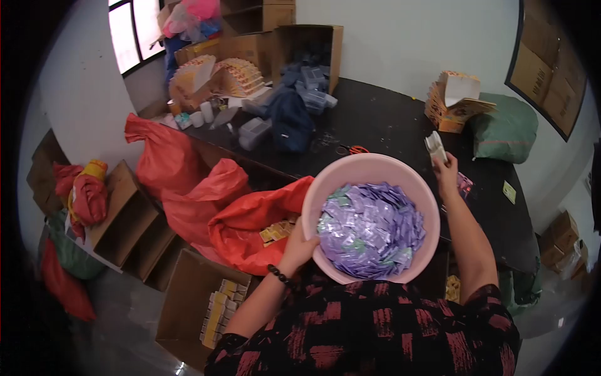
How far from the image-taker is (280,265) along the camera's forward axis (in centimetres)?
36.0

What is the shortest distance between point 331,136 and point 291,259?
0.592 meters

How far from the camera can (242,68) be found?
3.389 ft

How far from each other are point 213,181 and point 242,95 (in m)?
0.767

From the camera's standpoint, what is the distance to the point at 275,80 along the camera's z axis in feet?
3.161

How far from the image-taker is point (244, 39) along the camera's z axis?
39.19 inches

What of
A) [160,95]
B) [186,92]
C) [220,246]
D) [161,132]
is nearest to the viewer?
[220,246]

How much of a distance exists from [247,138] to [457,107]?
1.011 metres

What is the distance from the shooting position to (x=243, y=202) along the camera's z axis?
0.624 m

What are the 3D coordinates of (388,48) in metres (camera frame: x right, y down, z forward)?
(0.671, -1.245, 1.296)

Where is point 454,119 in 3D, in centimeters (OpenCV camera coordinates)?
(78.0, -37.3, 80.6)

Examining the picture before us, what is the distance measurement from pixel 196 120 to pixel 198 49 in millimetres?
752

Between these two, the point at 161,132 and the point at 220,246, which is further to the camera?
the point at 161,132

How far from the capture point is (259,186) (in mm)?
1417

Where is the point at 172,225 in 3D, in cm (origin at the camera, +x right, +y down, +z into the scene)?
(-68.3, 18.4, 73.8)

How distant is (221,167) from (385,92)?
1.233 metres

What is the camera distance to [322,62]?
0.988m

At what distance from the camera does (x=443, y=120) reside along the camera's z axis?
2.720 feet

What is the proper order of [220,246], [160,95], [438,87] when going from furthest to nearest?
[160,95] → [438,87] → [220,246]

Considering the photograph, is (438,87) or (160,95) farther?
(160,95)

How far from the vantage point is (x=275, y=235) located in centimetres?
67.4

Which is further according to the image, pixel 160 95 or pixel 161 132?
pixel 160 95

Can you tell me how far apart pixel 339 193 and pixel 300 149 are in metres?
0.253
